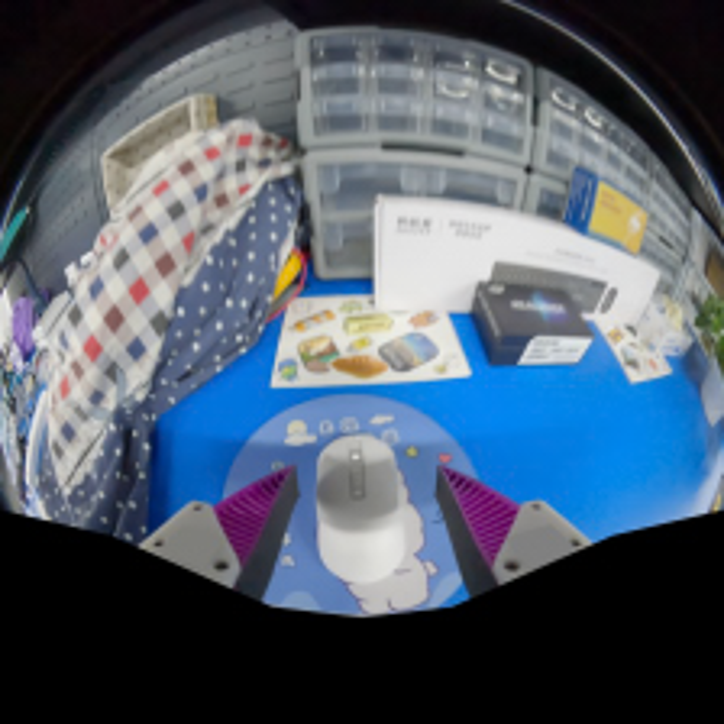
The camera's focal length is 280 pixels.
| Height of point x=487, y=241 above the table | 10.6 centimetres |
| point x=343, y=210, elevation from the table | 11.3 centimetres |
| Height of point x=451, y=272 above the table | 6.1 centimetres |
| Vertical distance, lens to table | 22.9 centimetres |
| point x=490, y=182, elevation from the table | 16.5 centimetres |
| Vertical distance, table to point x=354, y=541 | 4.4 centimetres |
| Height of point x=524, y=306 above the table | 5.3 centimetres |
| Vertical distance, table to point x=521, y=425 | 0.0 centimetres |
